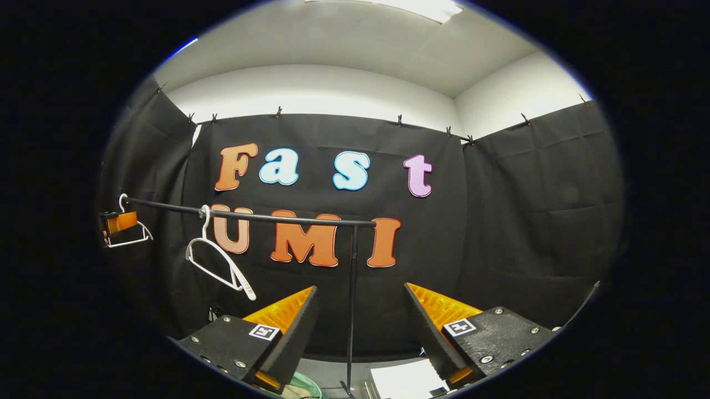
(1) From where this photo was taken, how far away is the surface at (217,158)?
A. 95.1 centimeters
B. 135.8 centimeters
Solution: A. 95.1 centimeters
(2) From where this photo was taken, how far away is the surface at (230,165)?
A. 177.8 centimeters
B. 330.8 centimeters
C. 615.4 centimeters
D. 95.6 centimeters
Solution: D. 95.6 centimeters
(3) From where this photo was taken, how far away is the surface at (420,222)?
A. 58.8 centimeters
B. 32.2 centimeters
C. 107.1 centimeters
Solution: C. 107.1 centimeters
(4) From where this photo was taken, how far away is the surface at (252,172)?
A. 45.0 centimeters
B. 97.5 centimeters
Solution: B. 97.5 centimeters
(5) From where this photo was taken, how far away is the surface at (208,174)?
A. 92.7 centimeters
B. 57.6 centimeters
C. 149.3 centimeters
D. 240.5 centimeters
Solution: A. 92.7 centimeters
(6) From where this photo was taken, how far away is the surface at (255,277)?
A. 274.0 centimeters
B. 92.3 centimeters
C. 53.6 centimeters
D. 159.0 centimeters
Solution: B. 92.3 centimeters
